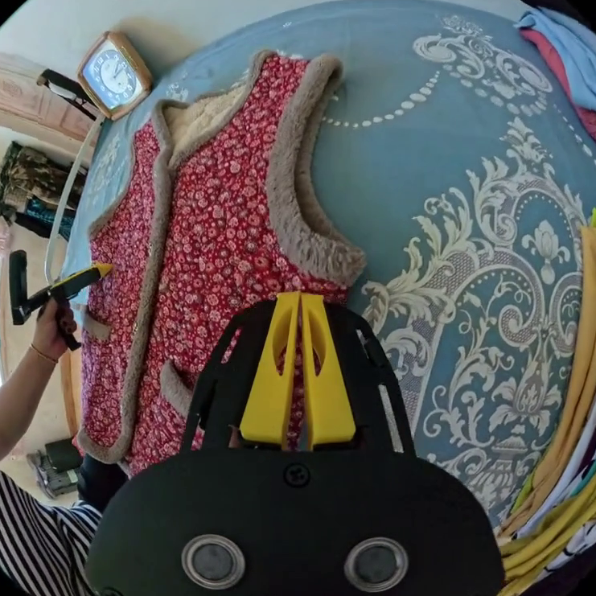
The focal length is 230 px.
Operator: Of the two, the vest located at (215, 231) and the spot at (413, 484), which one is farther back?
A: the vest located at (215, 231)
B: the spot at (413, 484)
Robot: A
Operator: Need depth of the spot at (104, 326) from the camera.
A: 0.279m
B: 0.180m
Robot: A
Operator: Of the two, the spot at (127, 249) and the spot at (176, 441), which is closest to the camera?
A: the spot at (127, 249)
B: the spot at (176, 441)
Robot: B
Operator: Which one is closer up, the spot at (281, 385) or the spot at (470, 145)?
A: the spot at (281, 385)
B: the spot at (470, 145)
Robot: A
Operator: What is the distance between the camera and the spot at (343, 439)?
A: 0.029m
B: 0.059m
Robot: B
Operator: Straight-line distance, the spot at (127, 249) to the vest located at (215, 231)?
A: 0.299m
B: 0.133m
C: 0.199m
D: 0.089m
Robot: C
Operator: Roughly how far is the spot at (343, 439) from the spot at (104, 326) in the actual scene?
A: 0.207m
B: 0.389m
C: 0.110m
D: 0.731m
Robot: B
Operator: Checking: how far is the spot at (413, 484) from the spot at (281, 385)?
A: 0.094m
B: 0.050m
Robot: B
